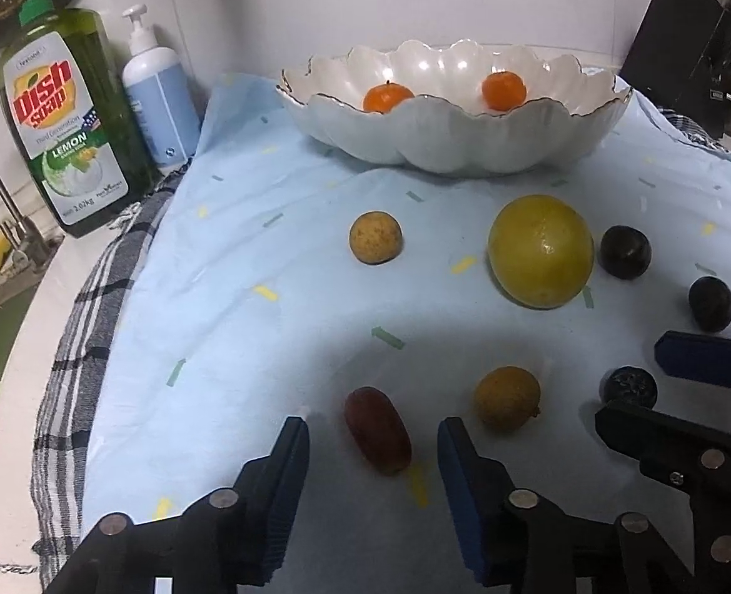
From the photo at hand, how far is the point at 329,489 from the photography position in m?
0.114

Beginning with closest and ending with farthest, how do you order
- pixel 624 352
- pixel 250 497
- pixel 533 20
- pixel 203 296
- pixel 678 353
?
pixel 250 497 → pixel 678 353 → pixel 624 352 → pixel 203 296 → pixel 533 20

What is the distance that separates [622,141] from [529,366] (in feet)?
0.979

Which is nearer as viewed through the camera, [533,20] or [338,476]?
[338,476]

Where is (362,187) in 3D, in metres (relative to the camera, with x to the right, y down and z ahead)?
(-0.002, -0.072, 0.246)

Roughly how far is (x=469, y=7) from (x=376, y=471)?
0.492 m

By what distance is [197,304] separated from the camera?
186mm

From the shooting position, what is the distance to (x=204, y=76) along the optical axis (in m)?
0.343

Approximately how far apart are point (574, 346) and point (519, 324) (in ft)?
0.085

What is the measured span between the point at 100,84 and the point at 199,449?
31.2 centimetres

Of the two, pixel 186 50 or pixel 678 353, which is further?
pixel 186 50

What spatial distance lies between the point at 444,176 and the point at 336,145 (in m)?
0.077

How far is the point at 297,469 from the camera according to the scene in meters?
0.099

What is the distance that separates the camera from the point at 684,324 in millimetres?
139

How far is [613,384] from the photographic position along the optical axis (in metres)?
0.119

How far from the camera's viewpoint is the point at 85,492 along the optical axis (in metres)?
0.115

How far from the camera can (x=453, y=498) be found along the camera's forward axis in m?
0.088

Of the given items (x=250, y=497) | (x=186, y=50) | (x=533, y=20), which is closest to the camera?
(x=250, y=497)

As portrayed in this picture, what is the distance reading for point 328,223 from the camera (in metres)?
0.221

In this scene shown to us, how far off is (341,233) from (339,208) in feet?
0.088

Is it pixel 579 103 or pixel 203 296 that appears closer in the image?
pixel 203 296

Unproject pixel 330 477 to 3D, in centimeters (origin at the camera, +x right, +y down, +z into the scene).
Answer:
(-1.2, 5.9, 11.7)

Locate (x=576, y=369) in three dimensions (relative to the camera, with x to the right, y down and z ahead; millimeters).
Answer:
(84, 27, 134)
